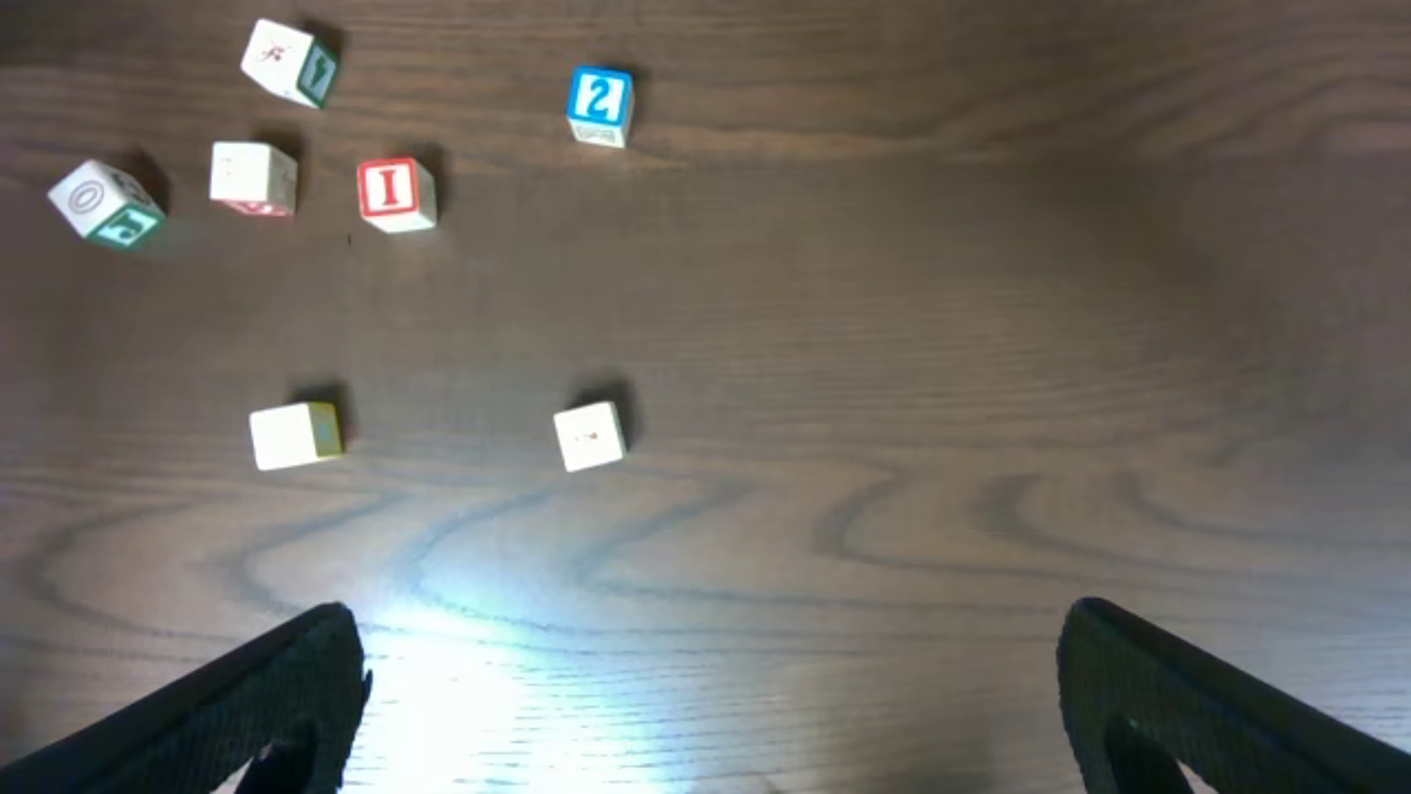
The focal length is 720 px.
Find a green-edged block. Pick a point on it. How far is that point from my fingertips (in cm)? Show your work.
Where the fingertips would meet: pixel (697, 656), depth ≈ 9.5 cm
Green-edged block: pixel (135, 221), depth ≈ 38.5 cm
Ahead = object depth − fingertip depth = 38.5 − 9.5 = 29.0 cm
Right of the fingertips ≈ -30.6 cm
Down from the fingertips ≈ -12.8 cm
Total distance = √(ahead² + right² + down²) = √(29.0² + (-30.6)² + (-12.8)²) = 44.1 cm
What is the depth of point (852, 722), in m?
0.40
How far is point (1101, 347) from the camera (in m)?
0.41
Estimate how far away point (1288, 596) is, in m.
0.40
